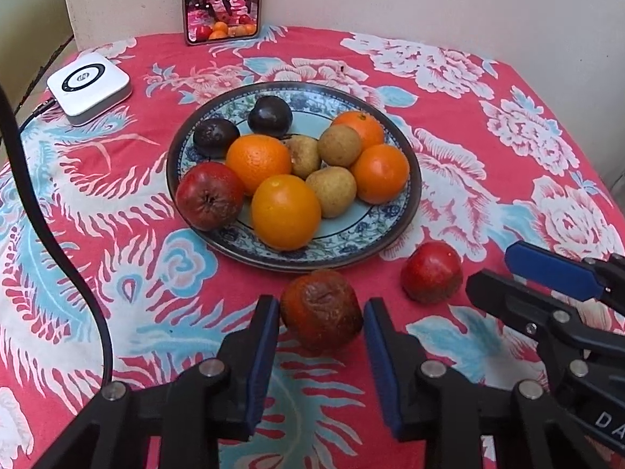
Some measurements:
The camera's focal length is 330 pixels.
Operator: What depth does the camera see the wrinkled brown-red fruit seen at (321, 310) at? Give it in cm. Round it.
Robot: Around 11 cm
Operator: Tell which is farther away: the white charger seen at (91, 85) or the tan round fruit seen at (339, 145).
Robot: The white charger
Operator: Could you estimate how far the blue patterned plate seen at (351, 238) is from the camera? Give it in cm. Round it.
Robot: Around 17 cm
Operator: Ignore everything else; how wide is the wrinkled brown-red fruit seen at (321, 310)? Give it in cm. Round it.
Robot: Around 3 cm
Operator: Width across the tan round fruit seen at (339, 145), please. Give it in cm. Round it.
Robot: Around 2 cm
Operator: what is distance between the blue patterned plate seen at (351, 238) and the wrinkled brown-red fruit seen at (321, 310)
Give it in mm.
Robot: Around 65 mm
